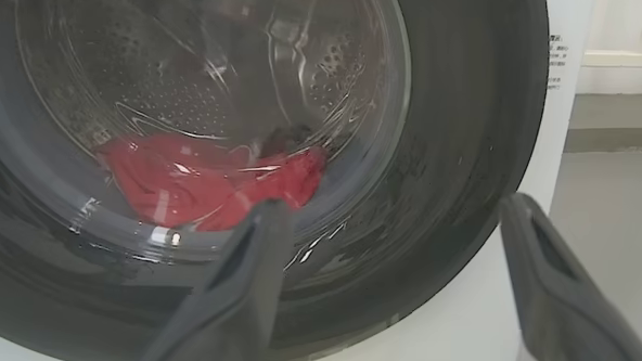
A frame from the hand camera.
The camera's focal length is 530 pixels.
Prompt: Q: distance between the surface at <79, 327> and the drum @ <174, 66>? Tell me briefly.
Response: Looks like 0.215 meters.

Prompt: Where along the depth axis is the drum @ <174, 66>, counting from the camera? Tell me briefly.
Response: 0.461 meters or so.

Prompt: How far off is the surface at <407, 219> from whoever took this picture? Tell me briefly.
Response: The surface at <407, 219> sits about 0.412 meters away.

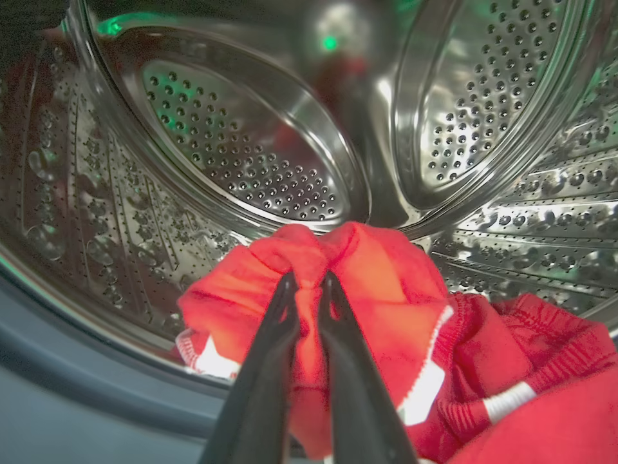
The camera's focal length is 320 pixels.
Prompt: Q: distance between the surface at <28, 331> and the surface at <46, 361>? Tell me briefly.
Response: Looks like 0.017 meters.

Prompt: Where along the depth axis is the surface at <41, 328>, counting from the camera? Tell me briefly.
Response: 0.150 meters or so.

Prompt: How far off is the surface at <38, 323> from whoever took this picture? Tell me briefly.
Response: The surface at <38, 323> sits about 0.151 meters away.

